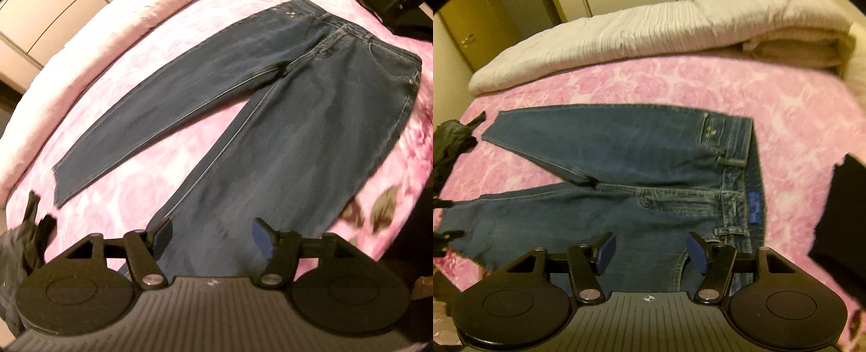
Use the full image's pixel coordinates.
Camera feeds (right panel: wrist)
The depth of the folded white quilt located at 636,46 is five hundred fifty-eight millimetres.
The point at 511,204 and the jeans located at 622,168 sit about two hundred seventy-four millimetres from each other.
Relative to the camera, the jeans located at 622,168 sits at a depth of three hundred seventy-four millimetres.
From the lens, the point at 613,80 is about five hundred fifty-eight millimetres away.
